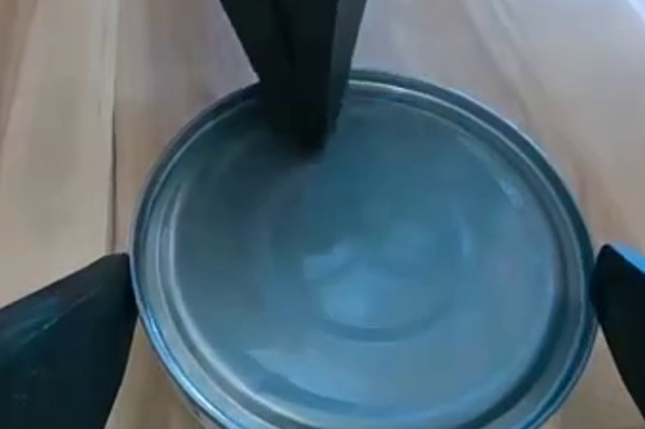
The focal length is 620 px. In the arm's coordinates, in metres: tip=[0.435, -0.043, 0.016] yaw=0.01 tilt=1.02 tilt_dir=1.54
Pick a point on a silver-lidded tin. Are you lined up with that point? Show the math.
Silver-lidded tin: pixel (361, 273)
Going straight down, the gripper lands at: (373, 285)
Gap right in the picture ≈ -0.002 m
Gap up in the picture ≈ 0.003 m
Picture right, in the arm's axes = (cos(yaw), sin(yaw)) = (cos(0.01), sin(0.01)) = (1.000, 0.010)
Picture up, in the arm's axes = (-sin(yaw), cos(yaw)) = (-0.010, 1.000)
Move = gap right · picture right + gap up · picture up = -0.002 · (1.000, 0.010) + 0.003 · (-0.010, 1.000) = (-0.002, 0.003) m
Goal = tip + move = (0.435, -0.043) + (-0.002, 0.003) = (0.433, -0.040) m
Distance to move = √((-0.002)² + 0.003²) = 0.004 m
Lined up (within 0.02 m)? 0.004 < 0.02, so yes
